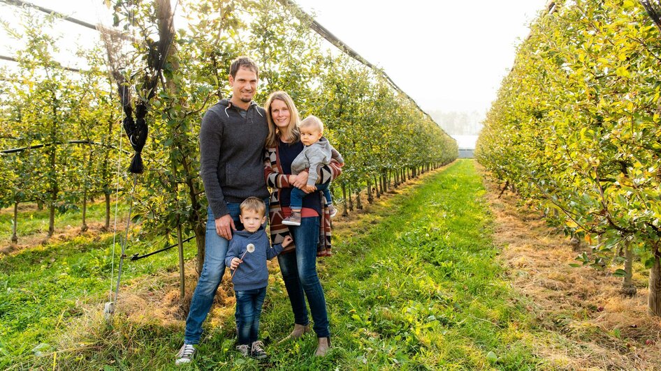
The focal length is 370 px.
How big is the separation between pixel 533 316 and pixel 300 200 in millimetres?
2663

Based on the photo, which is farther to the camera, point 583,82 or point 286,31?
point 286,31

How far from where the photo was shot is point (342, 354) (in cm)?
301

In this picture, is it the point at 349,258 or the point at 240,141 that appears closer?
the point at 240,141

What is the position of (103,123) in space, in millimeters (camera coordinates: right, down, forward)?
(-4832, -1329, 7805)

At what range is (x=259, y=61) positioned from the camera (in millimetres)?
5078

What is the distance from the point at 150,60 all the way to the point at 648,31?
404 centimetres

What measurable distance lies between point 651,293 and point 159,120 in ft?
16.4

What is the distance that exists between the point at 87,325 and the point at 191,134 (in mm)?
1851

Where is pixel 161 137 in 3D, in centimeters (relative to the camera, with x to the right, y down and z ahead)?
(-155, -45, 338)

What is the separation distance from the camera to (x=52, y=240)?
25.0ft

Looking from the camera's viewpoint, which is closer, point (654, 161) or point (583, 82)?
point (654, 161)

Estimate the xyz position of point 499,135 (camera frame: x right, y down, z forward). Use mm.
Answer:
(4948, -1459, 10727)

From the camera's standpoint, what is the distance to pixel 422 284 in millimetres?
4348

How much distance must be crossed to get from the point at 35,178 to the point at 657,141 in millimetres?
9041

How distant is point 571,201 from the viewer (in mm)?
2818

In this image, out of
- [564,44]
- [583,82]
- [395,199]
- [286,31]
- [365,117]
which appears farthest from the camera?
[395,199]

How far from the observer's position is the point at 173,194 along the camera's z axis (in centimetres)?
357

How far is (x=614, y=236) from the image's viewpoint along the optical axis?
2676 millimetres

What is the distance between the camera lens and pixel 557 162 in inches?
178

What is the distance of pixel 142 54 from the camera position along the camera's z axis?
3.27m

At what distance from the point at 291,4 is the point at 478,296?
4.68 metres

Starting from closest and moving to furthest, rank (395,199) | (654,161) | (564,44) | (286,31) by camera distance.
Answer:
1. (654,161)
2. (564,44)
3. (286,31)
4. (395,199)
